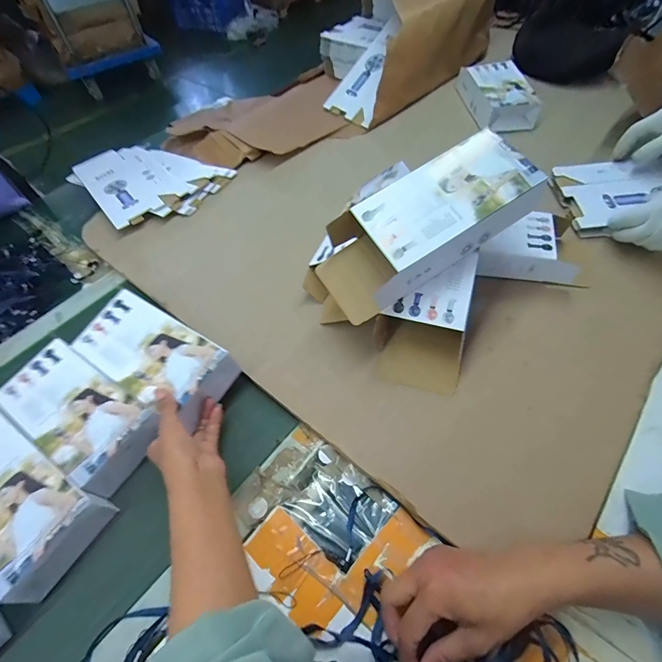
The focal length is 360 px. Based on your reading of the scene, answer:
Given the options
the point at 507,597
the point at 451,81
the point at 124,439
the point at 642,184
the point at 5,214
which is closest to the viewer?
the point at 507,597

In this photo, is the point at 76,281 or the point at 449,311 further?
the point at 76,281

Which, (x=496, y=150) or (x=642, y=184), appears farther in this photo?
(x=642, y=184)

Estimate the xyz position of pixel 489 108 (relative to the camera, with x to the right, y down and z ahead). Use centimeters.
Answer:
(30.7, -43.1, 70.5)

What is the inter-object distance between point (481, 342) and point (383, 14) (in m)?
0.900

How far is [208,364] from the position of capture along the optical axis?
41.2cm

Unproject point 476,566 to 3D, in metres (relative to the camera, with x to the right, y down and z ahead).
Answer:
(0.120, 0.194, 0.299)

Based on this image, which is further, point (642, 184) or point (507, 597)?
point (642, 184)

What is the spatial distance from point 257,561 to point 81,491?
0.630 ft

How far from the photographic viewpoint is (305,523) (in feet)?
1.237

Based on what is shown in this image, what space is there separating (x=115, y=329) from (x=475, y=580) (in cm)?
46.5

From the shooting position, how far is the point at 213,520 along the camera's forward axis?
29.3 cm

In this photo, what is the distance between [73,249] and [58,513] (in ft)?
1.715

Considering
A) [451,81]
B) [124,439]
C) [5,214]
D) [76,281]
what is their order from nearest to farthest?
[124,439]
[76,281]
[5,214]
[451,81]

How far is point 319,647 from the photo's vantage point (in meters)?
0.318

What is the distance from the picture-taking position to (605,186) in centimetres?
57.4

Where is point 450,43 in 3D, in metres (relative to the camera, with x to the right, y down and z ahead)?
(0.252, -0.608, 0.768)

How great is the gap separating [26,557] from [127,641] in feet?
0.397

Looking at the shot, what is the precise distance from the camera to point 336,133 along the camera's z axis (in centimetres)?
79.0

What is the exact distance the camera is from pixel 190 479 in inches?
12.34

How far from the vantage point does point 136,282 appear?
58.4cm

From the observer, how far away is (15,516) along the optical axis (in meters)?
0.358

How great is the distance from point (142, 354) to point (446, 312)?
0.358m
